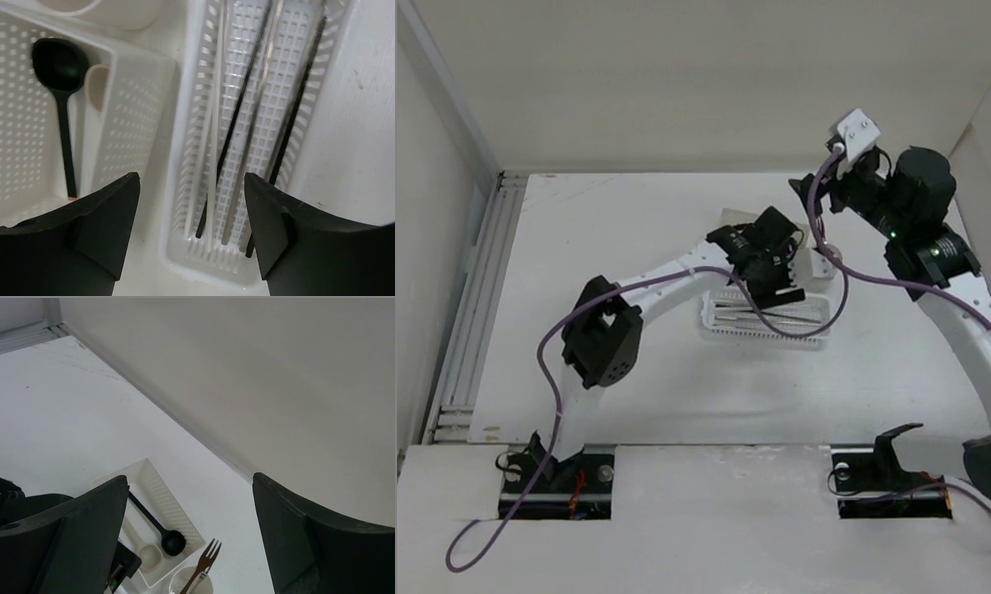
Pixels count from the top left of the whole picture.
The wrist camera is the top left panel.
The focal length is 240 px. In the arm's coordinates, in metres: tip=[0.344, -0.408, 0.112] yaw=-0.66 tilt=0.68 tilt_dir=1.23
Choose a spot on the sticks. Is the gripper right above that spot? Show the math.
Sticks: pixel (230, 131)
Spot straight below the gripper: (215, 147)
Error right in the picture ~ 0.013 m
Error up in the picture ~ 0.015 m
Picture right, in the arm's axes = (cos(yaw), sin(yaw)) = (cos(-0.66), sin(-0.66)) = (0.790, -0.613)
Picture up, in the arm's axes = (-sin(yaw), cos(yaw)) = (0.613, 0.790)
Move = error right * picture right + error up * picture up = 0.013 * (0.790, -0.613) + 0.015 * (0.613, 0.790) = (0.019, 0.004) m
New position = tip + move = (0.344, -0.408) + (0.019, 0.004) = (0.363, -0.404) m
Distance to move = sqrt(0.019**2 + 0.004**2) = 0.019 m
Lined up (within 0.02 m)? 0.019 < 0.02, so yes
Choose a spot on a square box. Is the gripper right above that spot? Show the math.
Square box: pixel (133, 111)
Spot straight below the gripper: (215, 147)
Error right in the picture ~ -0.047 m
Error up in the picture ~ 0.038 m
Picture right, in the arm's axes = (cos(yaw), sin(yaw)) = (cos(-0.66), sin(-0.66)) = (0.790, -0.613)
Picture up, in the arm's axes = (-sin(yaw), cos(yaw)) = (0.613, 0.790)
Move = error right * picture right + error up * picture up = -0.047 * (0.790, -0.613) + 0.038 * (0.613, 0.790) = (-0.014, 0.059) m
New position = tip + move = (0.344, -0.408) + (-0.014, 0.059) = (0.330, -0.349) m
Distance to move = sqrt((-0.014)**2 + 0.059**2) = 0.061 m
Lined up (within 0.02 m)? 0.061 >= 0.02, so no
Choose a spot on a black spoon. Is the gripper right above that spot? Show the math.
Black spoon: pixel (58, 68)
Spot straight below the gripper: (215, 147)
Error right in the picture ~ -0.136 m
Error up in the picture ~ 0.072 m
Picture right, in the arm's axes = (cos(yaw), sin(yaw)) = (cos(-0.66), sin(-0.66)) = (0.790, -0.613)
Picture up, in the arm's axes = (-sin(yaw), cos(yaw)) = (0.613, 0.790)
Move = error right * picture right + error up * picture up = -0.136 * (0.790, -0.613) + 0.072 * (0.613, 0.790) = (-0.063, 0.140) m
New position = tip + move = (0.344, -0.408) + (-0.063, 0.140) = (0.281, -0.268) m
Distance to move = sqrt((-0.063)**2 + 0.140**2) = 0.154 m
Lined up (within 0.02 m)? 0.154 >= 0.02, so no
